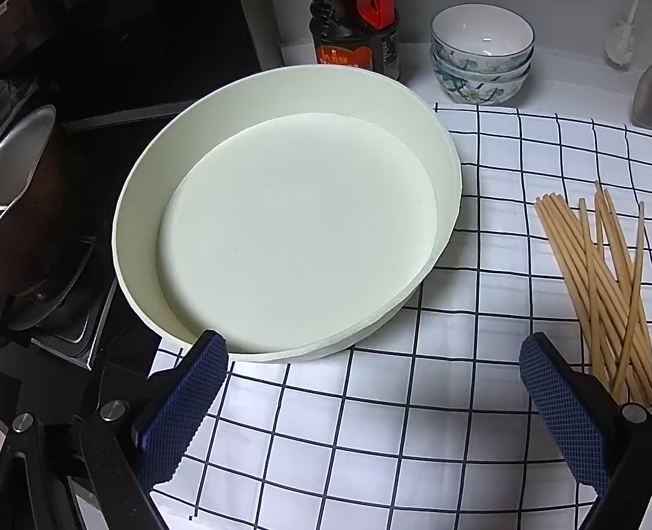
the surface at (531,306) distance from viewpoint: 0.267 m
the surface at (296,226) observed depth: 0.315 m
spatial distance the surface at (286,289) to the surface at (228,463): 0.147 m
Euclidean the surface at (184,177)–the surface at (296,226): 0.148 m
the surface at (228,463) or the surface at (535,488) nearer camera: The surface at (535,488)
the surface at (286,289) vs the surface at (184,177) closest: The surface at (286,289)
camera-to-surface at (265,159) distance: 0.357 m
